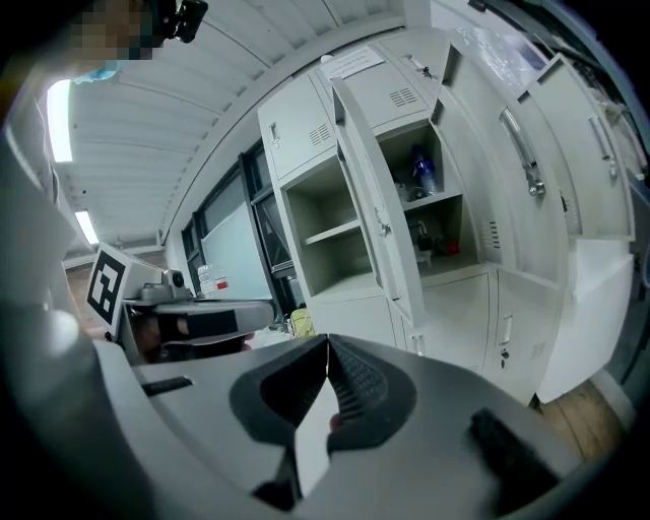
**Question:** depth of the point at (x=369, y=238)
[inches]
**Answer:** about 17.1 inches

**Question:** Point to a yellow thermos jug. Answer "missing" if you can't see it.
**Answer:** missing

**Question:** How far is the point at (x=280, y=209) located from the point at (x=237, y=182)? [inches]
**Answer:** about 79.0 inches

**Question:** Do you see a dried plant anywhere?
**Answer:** no

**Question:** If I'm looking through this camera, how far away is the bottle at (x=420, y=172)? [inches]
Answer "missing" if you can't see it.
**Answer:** about 20.1 inches

